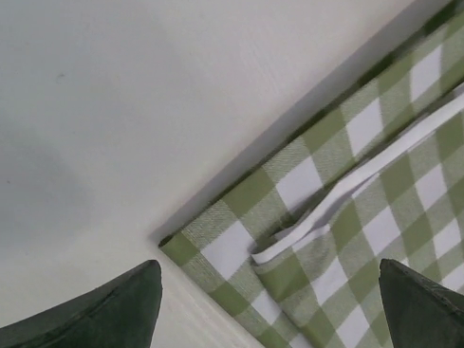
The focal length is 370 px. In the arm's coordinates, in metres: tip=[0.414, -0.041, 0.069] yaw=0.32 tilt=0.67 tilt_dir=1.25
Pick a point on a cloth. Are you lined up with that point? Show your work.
Cloth: at (212, 249)
Going straight down, the gripper lands at: (231, 230)
Offset right in the picture ≈ -0.010 m
Offset up in the picture ≈ -0.009 m
Picture right, in the arm's axes = (cos(yaw), sin(yaw)) = (cos(0.32), sin(0.32)) = (0.949, 0.315)
Picture up, in the arm's axes = (-sin(yaw), cos(yaw)) = (-0.315, 0.949)
Move = offset right × picture right + offset up × picture up = -0.010 × (0.949, 0.315) + (-0.009) × (-0.315, 0.949) = (-0.007, -0.012) m
Goal = tip + move = (0.414, -0.041) + (-0.007, -0.012) = (0.407, -0.053) m
Distance to move = √((-0.007)² + (-0.012)²) = 0.014 m
Lined up (within 0.02 m)? 0.014 < 0.02, so yes
